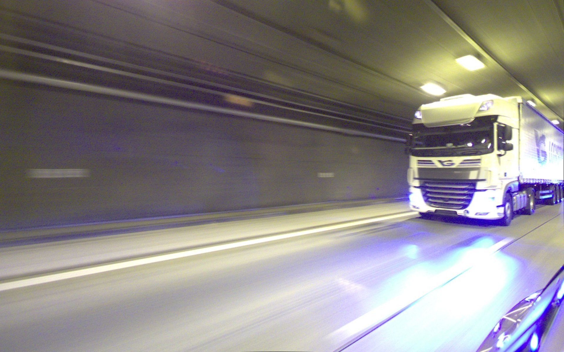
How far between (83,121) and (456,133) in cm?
1195

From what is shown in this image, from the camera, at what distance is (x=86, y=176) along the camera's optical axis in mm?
7642

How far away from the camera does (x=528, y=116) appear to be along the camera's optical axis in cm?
1027

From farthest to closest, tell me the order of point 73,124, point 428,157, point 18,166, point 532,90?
1. point 532,90
2. point 428,157
3. point 73,124
4. point 18,166

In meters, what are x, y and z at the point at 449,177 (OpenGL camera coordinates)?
(6.38, -0.16, -10.88)

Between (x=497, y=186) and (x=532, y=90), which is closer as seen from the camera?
(x=497, y=186)

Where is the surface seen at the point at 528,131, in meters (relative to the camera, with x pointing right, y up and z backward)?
(8.74, 1.37, -10.17)

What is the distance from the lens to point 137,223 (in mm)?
7862

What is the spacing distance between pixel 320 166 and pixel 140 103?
26.3 ft

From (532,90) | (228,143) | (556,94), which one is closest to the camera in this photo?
(228,143)

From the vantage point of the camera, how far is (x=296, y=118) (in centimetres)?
1220

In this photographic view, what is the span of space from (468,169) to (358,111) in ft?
25.7

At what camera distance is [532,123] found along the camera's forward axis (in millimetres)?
10603

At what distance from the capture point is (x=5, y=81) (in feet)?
21.9

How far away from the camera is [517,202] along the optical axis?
9.67 meters

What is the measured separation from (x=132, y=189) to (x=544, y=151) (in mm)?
15804

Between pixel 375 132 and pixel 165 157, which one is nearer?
pixel 165 157

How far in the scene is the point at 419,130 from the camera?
9.90m

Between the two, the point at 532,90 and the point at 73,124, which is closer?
the point at 73,124

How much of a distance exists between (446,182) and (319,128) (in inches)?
240

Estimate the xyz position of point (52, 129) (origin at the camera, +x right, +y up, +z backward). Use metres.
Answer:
(-5.57, 1.02, -7.19)

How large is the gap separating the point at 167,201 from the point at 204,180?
4.55ft

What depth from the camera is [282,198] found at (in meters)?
12.0
